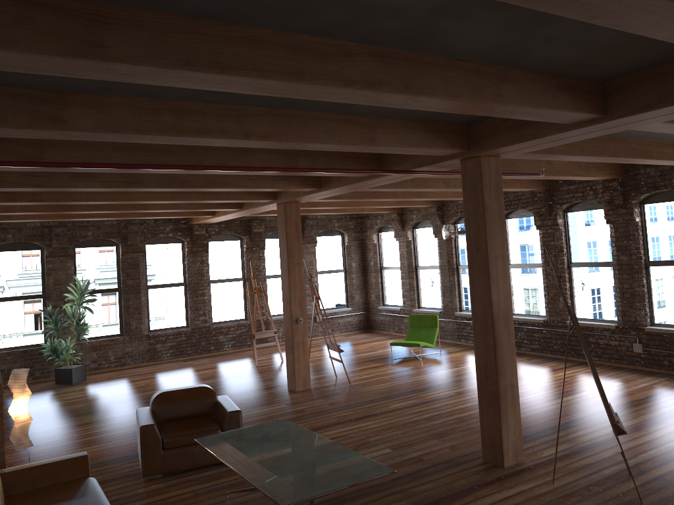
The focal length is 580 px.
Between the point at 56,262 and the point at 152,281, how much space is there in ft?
6.74

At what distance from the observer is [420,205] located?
511 inches

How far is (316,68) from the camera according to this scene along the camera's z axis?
3160 millimetres

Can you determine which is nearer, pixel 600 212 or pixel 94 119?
pixel 94 119

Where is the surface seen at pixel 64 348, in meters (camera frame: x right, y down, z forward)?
(-5.37, 2.43, 11.51)

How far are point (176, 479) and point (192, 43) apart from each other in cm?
479

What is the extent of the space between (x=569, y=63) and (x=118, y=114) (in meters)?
3.10

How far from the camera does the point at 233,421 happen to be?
20.7 ft

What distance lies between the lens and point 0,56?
2.45m

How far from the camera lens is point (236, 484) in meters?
5.71

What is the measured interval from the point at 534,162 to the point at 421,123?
363 centimetres

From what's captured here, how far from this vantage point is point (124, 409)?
903cm

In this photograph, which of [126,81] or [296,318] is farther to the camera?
[296,318]

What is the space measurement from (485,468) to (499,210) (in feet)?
8.39

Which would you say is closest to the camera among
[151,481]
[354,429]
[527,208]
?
[151,481]

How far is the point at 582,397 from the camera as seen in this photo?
802cm

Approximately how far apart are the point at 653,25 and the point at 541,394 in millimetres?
6766

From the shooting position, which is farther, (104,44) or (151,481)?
(151,481)

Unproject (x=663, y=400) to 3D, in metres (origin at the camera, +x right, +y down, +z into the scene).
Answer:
(4.28, 2.29, 7.65)

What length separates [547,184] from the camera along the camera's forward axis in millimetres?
10787

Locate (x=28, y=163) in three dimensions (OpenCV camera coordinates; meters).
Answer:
(-2.35, -0.47, 4.44)

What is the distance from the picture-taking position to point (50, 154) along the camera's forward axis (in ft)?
16.8

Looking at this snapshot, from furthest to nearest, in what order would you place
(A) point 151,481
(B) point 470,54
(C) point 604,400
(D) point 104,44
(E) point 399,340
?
(E) point 399,340 → (A) point 151,481 → (C) point 604,400 → (B) point 470,54 → (D) point 104,44
